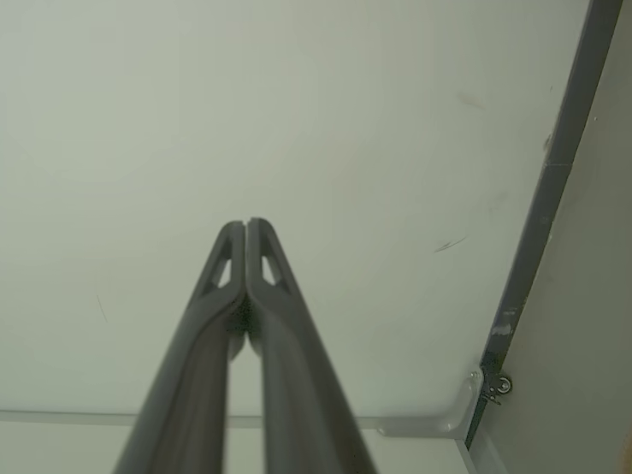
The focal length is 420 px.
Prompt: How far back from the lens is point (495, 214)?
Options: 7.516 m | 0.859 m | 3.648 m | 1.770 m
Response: 0.859 m

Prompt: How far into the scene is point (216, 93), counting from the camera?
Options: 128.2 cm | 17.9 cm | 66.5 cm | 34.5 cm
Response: 66.5 cm

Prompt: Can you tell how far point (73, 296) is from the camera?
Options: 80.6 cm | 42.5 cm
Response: 80.6 cm

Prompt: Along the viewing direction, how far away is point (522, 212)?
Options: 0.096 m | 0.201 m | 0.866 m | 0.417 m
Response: 0.866 m

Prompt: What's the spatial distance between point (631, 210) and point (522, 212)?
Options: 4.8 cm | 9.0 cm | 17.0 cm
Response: 17.0 cm

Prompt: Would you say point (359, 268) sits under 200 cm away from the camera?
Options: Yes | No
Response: Yes

